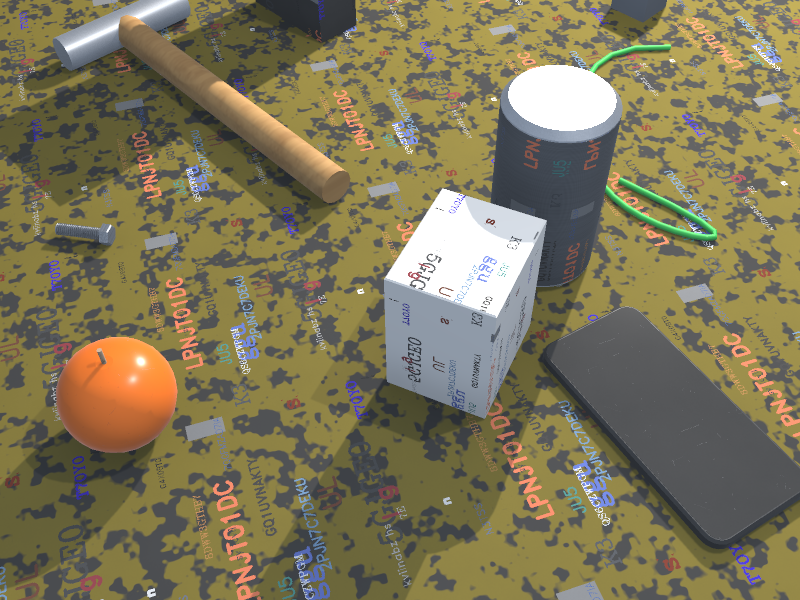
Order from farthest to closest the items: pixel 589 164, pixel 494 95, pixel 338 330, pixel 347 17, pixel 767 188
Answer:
pixel 347 17 > pixel 494 95 > pixel 767 188 > pixel 338 330 > pixel 589 164

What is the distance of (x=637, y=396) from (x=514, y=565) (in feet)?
0.40

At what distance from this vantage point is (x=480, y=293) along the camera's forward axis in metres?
0.45

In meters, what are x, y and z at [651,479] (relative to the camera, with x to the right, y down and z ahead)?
(0.130, 0.093, 0.473)

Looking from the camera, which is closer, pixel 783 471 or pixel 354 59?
pixel 783 471

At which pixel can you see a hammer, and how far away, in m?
[200,87], 0.666 m

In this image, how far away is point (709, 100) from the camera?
689 mm

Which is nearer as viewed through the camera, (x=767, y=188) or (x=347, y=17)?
(x=767, y=188)

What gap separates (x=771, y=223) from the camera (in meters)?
0.60

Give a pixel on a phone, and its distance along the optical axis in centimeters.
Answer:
[675,426], 49.1 centimeters

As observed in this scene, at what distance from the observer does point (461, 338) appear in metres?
0.46

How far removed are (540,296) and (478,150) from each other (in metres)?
0.14

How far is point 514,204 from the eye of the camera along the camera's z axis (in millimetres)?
522

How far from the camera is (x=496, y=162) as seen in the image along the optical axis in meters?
0.52

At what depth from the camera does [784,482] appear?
46.9 cm

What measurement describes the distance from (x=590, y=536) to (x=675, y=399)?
9.5cm

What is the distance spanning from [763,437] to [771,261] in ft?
0.47

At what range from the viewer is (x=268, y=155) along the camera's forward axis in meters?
0.63

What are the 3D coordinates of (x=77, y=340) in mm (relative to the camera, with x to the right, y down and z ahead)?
(-191, 24, 542)
